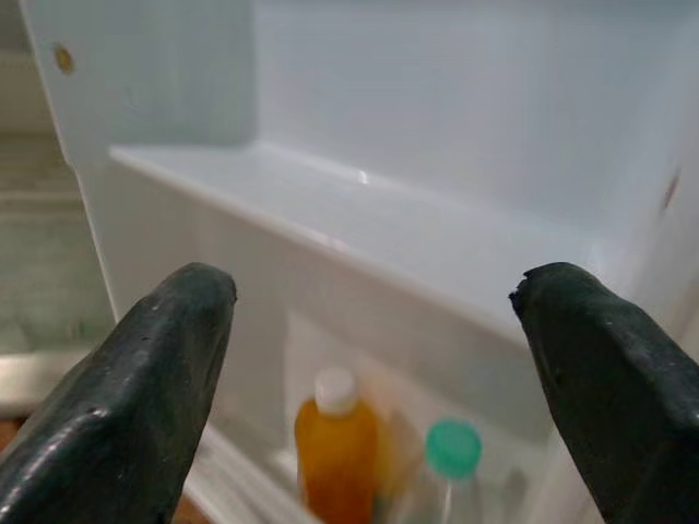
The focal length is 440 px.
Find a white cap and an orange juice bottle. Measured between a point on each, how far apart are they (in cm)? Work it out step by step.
White cap: pixel (335, 384), depth ≈ 30.3 cm
Orange juice bottle: pixel (335, 431), depth ≈ 31.0 cm
Difference in the image plane ≈ 3.6 cm
Depth difference = 31.0 − 30.3 = 0.7 cm
Distance = √(difference in the image plane² + depth difference²) = √(3.6² + 0.7²) = 3.7 cm
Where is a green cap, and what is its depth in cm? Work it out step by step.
Location: (452, 448)
Opposite edges: (453, 420), (453, 478)
Apparent size = 478 − 420 = 58 px
True size ≈ 3.0 cm
Depth = focal length × true size ÷ apparent size = 440 × 3.0 ÷ 58 = 22.8 cm
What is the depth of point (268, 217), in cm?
21.8
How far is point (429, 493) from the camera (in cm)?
27.4
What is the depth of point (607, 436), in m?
0.070
